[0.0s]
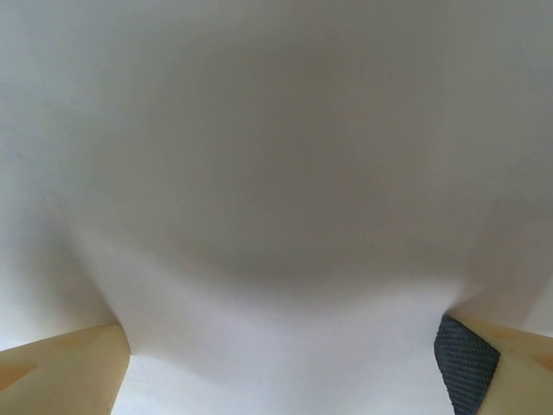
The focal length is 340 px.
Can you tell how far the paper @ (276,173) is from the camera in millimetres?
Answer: 67 mm.
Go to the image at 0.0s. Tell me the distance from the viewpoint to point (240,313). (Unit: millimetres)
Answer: 87 mm.
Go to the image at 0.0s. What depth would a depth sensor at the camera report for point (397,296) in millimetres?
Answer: 85 mm.
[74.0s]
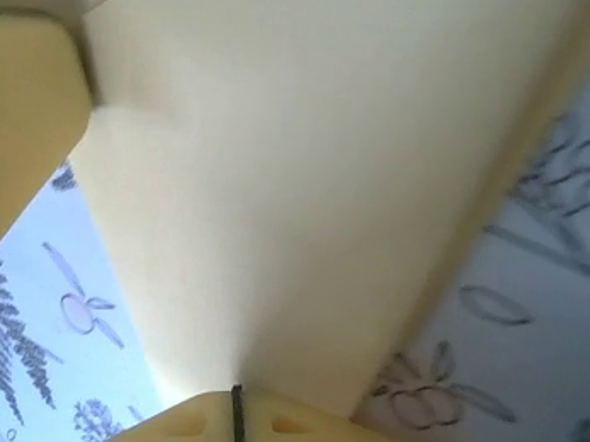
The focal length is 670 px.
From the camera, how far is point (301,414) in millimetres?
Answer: 84 mm.
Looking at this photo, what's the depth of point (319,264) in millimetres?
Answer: 77 mm.
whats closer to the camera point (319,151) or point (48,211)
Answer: Point (319,151).
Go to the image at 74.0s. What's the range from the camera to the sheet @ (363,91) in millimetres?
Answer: 65 mm.
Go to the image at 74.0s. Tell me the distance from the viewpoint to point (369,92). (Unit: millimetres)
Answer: 65 mm.
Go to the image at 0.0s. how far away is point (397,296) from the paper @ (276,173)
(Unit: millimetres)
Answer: 46 mm.
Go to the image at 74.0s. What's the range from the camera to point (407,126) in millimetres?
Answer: 64 mm.
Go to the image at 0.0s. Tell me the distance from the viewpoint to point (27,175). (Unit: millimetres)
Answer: 66 mm.
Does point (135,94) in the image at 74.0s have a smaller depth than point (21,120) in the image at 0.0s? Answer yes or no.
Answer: No.
